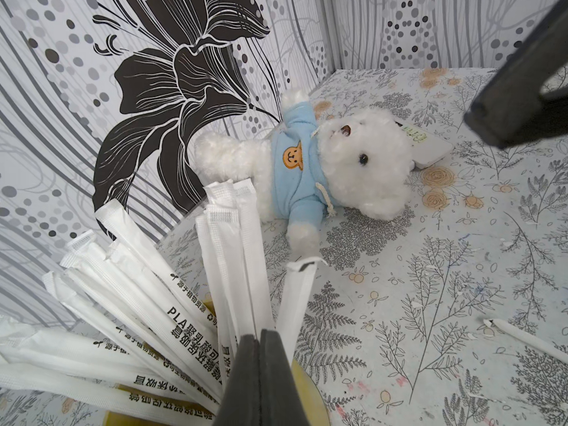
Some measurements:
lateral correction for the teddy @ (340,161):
Right.
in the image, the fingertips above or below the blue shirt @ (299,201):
Below.
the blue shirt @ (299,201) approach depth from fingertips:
247 mm.
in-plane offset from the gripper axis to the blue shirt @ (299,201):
Right: 58 mm, then down: 76 mm.
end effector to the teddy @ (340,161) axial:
237 mm.
